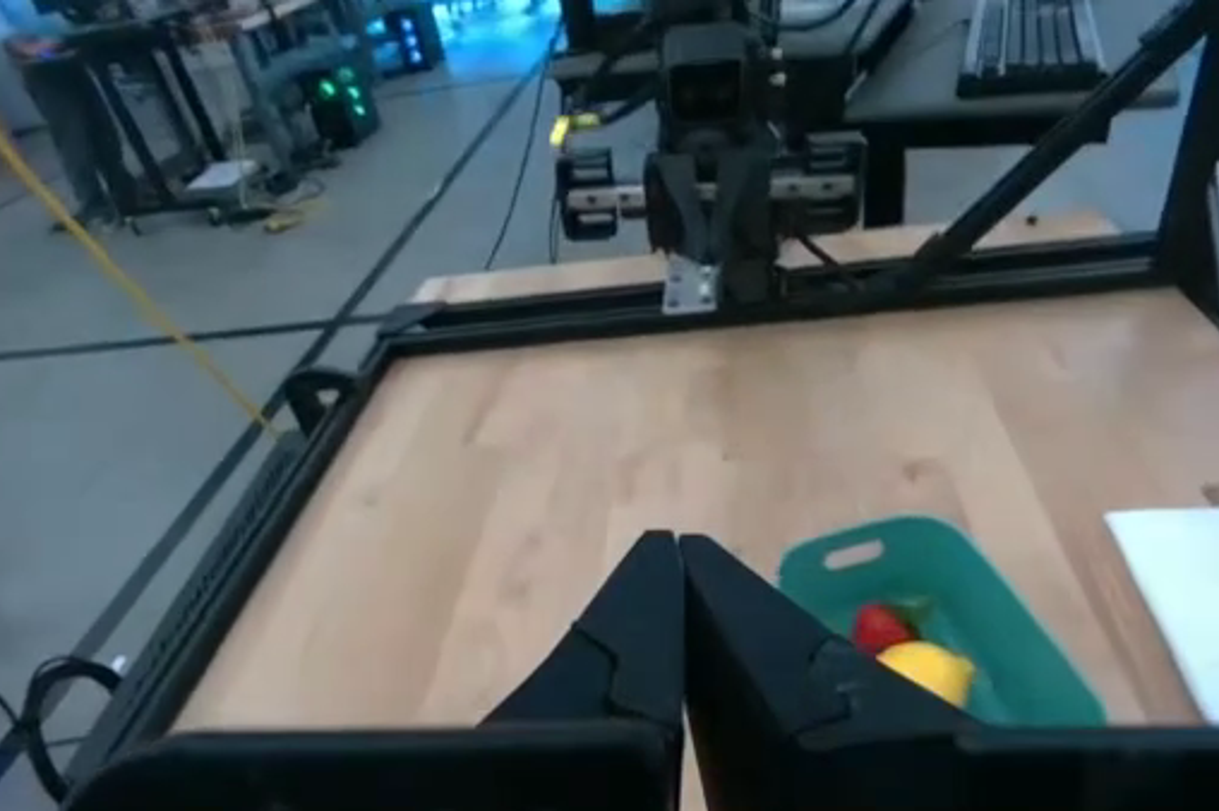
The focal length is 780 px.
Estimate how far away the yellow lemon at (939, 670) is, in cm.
36.7
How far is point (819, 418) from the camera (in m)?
0.604
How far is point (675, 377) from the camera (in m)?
0.683
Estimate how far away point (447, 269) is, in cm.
316.8
